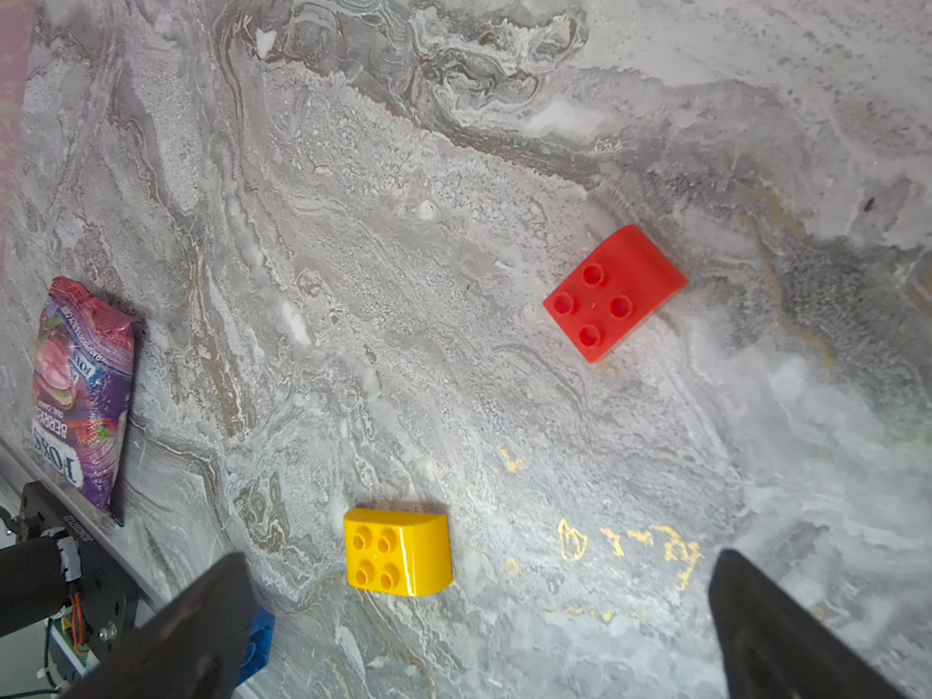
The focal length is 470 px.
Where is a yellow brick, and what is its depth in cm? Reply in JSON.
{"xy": [397, 552], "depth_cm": 23.0}
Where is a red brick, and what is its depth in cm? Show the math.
Location: (613, 292)
Edges: (564, 333), (660, 251)
Size in pixels = √((660 − 564)² + (333 − 251)²) = 126 px
Physical size ≈ 4.9 cm
Depth = focal length × physical size / size in pixels = 470 × 4.9 / 126 = 18.3 cm
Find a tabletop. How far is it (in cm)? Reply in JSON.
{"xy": [527, 123], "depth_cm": 22.3}
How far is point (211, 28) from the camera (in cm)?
34.1
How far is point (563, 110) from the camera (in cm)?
21.4
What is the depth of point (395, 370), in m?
0.257
